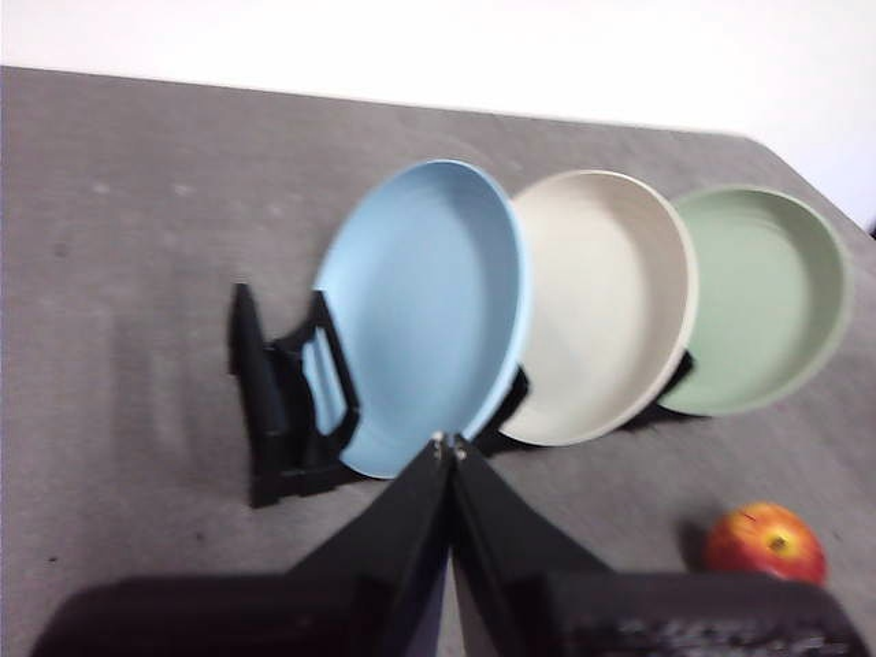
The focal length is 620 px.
(1) Would a straight-line move of 700 millimetres from the gripper's fingertips be enough to reach the blue plate near (427, 312)? Answer yes or no.
Solution: Yes
(2) Does the dark red apple fall inside a 200 millimetres radius around the gripper's fingertips? Answer yes or no.
Solution: No
(3) If the robot moves its gripper to the left, does the gripper head away from the cream-white plate near (602, 303)? Answer yes or no.
Solution: Yes
(4) As seen in the frame, should the dark red apple be carried up or down to reach the cream-white plate near (602, 303)?
Solution: Up
